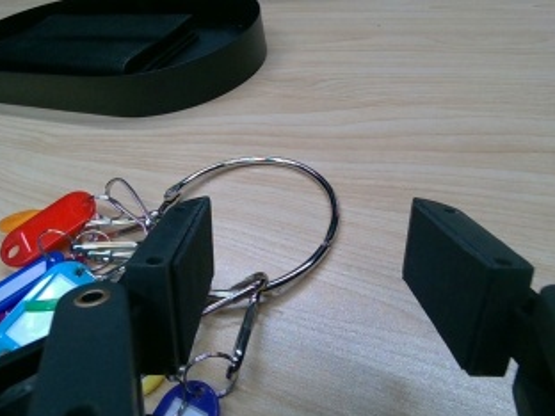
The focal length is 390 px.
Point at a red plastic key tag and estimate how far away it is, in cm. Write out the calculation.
Pixel: (66, 216)
Edge pixels: (2, 260), (93, 200)
Size in pixels = sqrt((93 - 2)**2 + (260 - 200)**2) = 109 px
True size ~ 4.8 cm
Depth = focal length * true size / size in pixels = 390 * 4.8 / 109 = 17.2 cm
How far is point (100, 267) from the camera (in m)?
0.164
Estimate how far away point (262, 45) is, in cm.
28.8
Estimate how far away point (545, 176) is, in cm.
17.1
